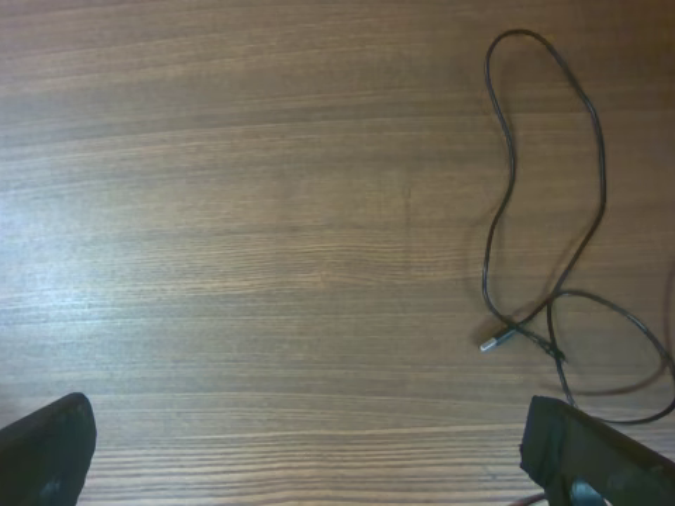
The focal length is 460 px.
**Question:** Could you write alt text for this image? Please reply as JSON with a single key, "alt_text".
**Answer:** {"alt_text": "A thin black cable with a metal plug lies in loose loops on a brown wood-grain surface, with two dark gripper fingers at the bottom corners."}

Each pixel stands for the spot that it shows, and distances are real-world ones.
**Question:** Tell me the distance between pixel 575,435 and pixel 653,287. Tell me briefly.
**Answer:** Looks like 37.7 cm.

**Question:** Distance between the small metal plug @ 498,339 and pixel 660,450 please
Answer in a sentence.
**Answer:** It comes to 15.0 cm.

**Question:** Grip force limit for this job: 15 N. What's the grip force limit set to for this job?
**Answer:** The grip force limit for this job is 15 N.

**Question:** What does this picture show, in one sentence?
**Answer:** A thin dark cable with a metal-tipped plug lies loosely looped on a wood-grain surface, with a gripper's dark fingers visible at the lower corners.

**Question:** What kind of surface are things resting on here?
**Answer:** A brown wood-grain surface

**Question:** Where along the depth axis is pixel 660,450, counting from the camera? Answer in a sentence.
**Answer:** I'd estimate 37.1 cm.

